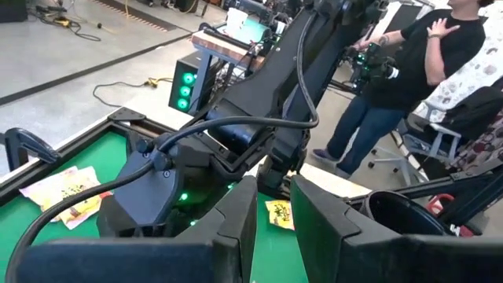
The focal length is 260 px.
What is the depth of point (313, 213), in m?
0.076
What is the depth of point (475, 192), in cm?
45.4
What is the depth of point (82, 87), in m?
2.185
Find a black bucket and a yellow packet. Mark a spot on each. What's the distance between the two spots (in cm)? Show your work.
Black bucket: at (394, 211), depth: about 48.2 cm
Yellow packet: at (278, 207), depth: about 51.1 cm
Difference across the image: about 21.8 cm
Depth difference = 51.1 - 48.2 = 2.9 cm
Distance = sqrt(difference across the image^2 + depth difference^2) = sqrt(21.8^2 + 2.9^2) = 22.0 cm
